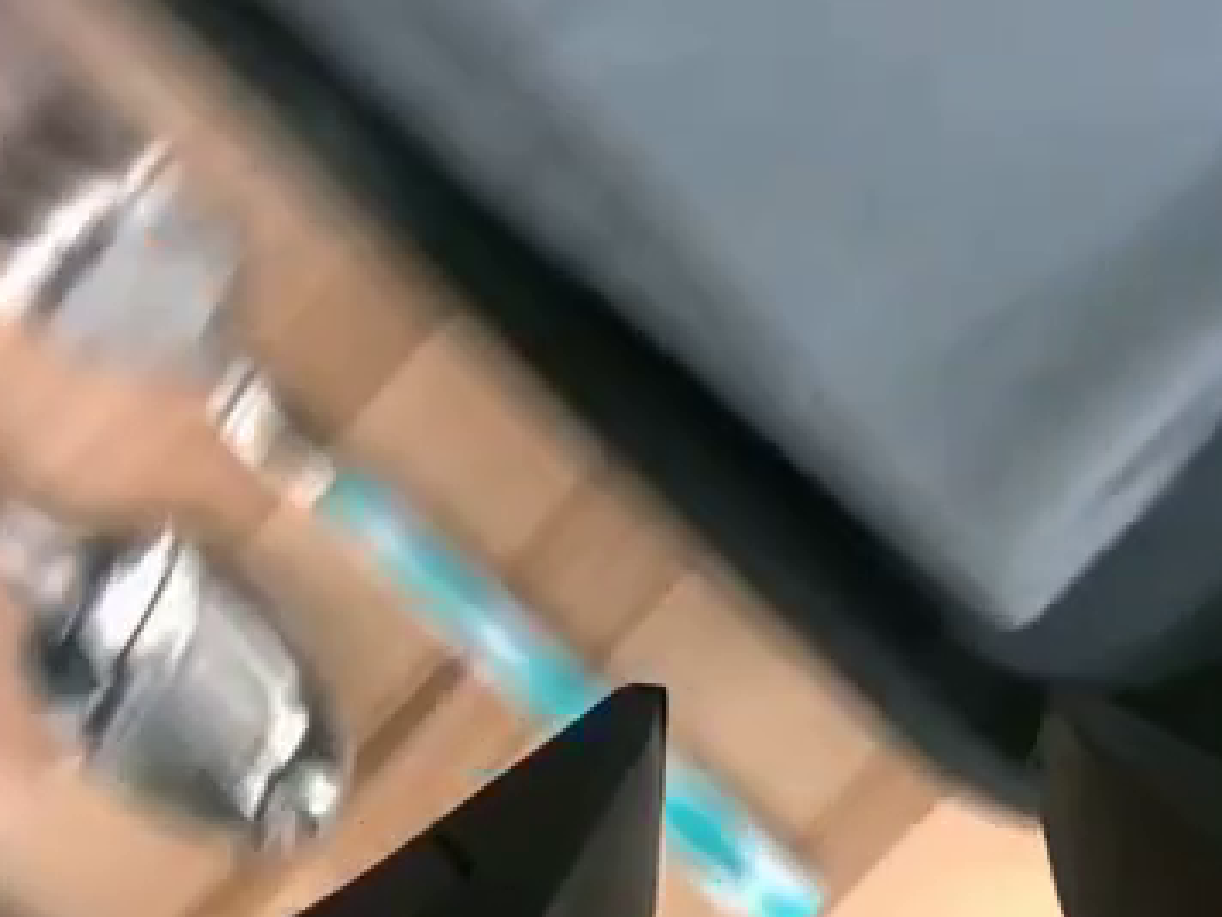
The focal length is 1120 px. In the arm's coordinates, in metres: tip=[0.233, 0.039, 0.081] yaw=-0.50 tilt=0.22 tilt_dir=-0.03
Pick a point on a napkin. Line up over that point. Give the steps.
Napkin: at (1052, 221)
Spot straight below the gripper: (742, 556)
Offset right in the image ~ 0.054 m
Offset up in the image ~ 0.054 m
Image right, in the arm's axes = (cos(yaw), sin(yaw)) = (cos(-0.50), sin(-0.50)) = (0.878, -0.479)
Image up, in the arm's axes = (-sin(yaw), cos(yaw)) = (0.479, 0.878)
Move = offset right * image right + offset up * image up = 0.054 * (0.878, -0.479) + 0.054 * (0.479, 0.878) = (0.073, 0.022) m
Target = tip + move = (0.233, 0.039) + (0.073, 0.022) = (0.306, 0.061) m
Length of the move = sqrt(0.073**2 + 0.022**2) = 0.076 m
Lined up before moving (within 0.02 m)? 0.076 >= 0.02, so no
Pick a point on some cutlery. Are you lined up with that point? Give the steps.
Cutlery: at (163, 637)
Spot straight below the gripper: (742, 556)
Offset right in the image ~ -0.096 m
Offset up in the image ~ -0.012 m
Image right, in the arm's axes = (cos(yaw), sin(yaw)) = (cos(-0.50), sin(-0.50)) = (0.878, -0.479)
Image up, in the arm's axes = (-sin(yaw), cos(yaw)) = (0.479, 0.878)
Move = offset right * image right + offset up * image up = -0.096 * (0.878, -0.479) + (-0.012) * (0.479, 0.878) = (-0.090, 0.035) m
Target = tip + move = (0.233, 0.039) + (-0.090, 0.035) = (0.143, 0.074) m
Length of the move = sqrt((-0.090)**2 + 0.035**2) = 0.097 m
Lined up (within 0.02 m)? 0.097 >= 0.02, so no
